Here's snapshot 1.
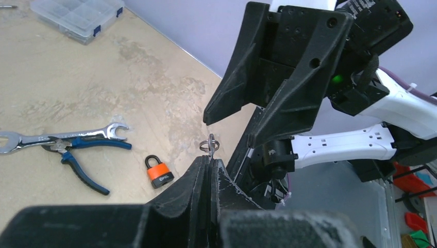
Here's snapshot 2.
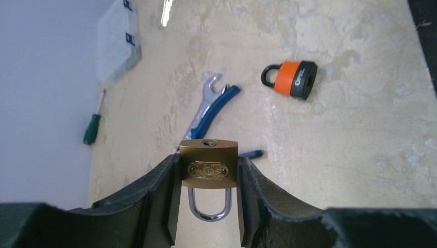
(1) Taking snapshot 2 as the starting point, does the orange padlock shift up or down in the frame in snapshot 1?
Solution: down
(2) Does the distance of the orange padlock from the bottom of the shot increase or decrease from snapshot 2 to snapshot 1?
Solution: decrease
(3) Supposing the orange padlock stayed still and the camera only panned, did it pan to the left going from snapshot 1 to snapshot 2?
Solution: yes
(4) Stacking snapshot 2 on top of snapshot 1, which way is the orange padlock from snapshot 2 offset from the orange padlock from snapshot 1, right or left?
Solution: right
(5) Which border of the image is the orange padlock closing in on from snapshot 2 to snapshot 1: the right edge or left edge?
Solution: left edge
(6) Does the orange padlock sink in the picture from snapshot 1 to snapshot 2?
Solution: no
